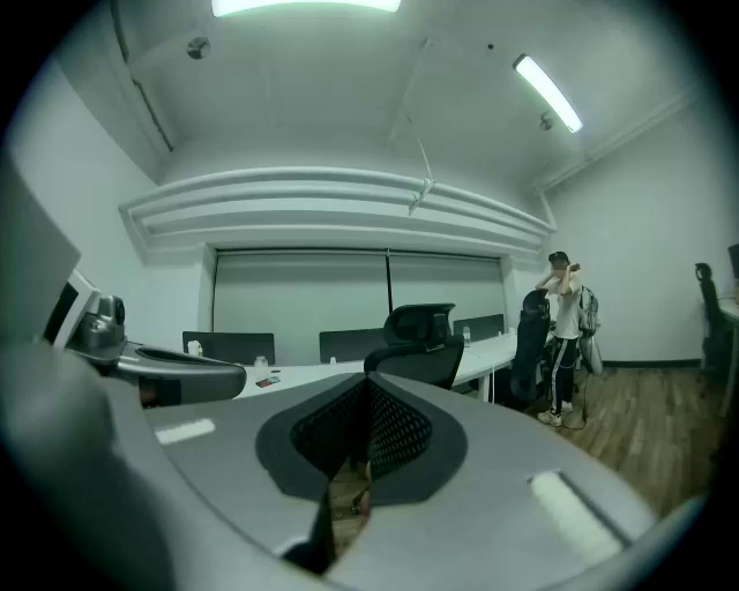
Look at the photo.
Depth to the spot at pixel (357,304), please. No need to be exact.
Depth: 161 centimetres.
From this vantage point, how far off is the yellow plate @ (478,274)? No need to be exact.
I'd need a view that shows the yellow plate, and this one doesn't.
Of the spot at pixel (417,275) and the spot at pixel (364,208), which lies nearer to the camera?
The spot at pixel (364,208) is nearer.
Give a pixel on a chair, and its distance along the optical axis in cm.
(422,343), 62 centimetres
